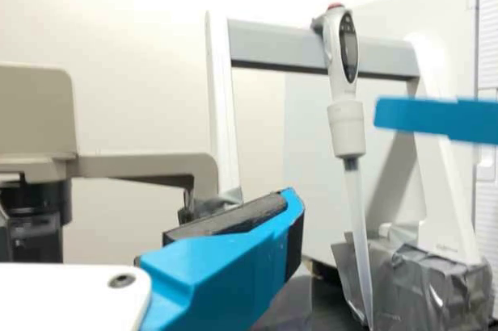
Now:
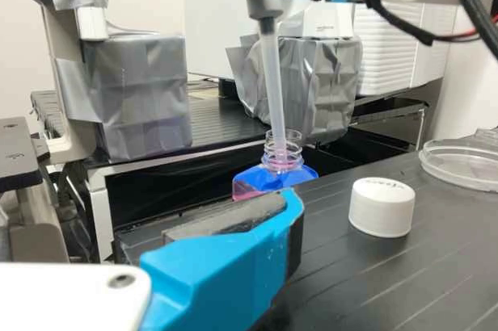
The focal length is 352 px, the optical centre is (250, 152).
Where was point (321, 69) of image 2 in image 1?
[451, 300]
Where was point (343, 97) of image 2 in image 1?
[475, 325]
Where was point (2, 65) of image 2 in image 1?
[112, 226]
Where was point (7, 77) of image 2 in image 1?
[115, 236]
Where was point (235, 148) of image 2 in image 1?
out of view
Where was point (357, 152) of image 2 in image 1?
out of view
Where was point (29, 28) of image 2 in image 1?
[141, 193]
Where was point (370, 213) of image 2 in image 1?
out of view
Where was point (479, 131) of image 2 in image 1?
out of view
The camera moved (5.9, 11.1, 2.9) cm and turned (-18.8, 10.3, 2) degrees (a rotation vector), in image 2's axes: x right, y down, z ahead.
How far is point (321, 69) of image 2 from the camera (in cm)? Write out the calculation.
Same point in image 1: (451, 300)
Lens distortion: small
Corrected for the turn = (451, 300) rotated by (18.8, -10.3, -2) degrees = (366, 165)
Disparity in y = 165 - 69 = 96 px
Pixels from centre = 165 - 152 = 13 px
Depth = (focal length * move down - pixels from centre * move ahead) / disparity = (352 * 11.1 - 13 * 2.9) / 96 = (3907.2 - 37.7) / 96 = 3869.5 / 96 = 40.3 cm
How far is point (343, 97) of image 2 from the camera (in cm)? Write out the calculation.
Same point in image 1: (475, 325)
Lens distortion: small
Corrected for the turn = (475, 325) rotated by (18.8, -10.3, -2) degrees = (382, 184)
Disparity in y = 184 - 97 = 87 px
Pixels from centre = 184 - 152 = 32 px
Depth = (focal length * move down - pixels from centre * move ahead) / disparity = (352 * 11.1 - 32 * 2.9) / 87 = (3907.2 - 92.8) / 87 = 3814.4 / 87 = 43.8 cm
